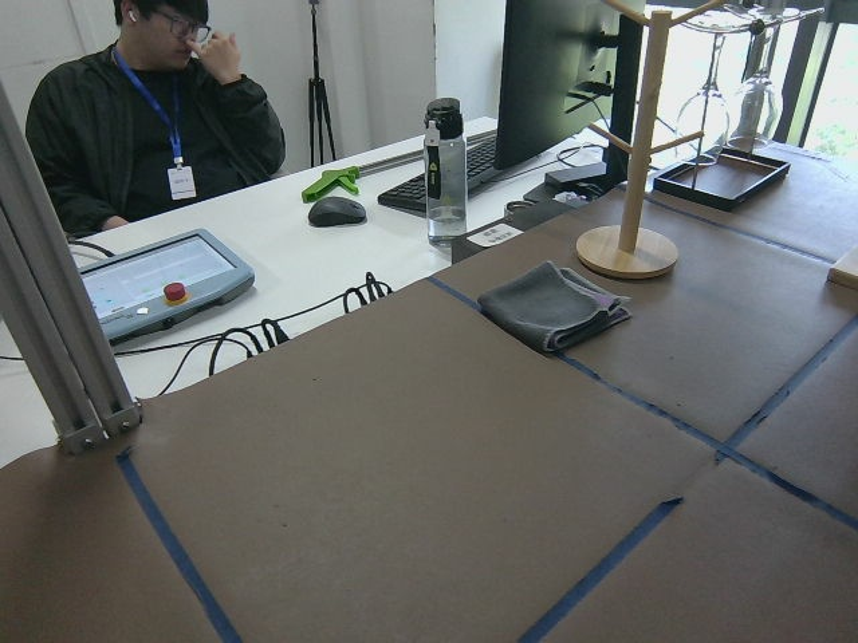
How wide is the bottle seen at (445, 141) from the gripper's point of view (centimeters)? It's about 6.5 cm across.
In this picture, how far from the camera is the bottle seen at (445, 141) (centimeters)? That's 97.2 cm.
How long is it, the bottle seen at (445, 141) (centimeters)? I make the bottle seen at (445, 141) about 23.7 cm.
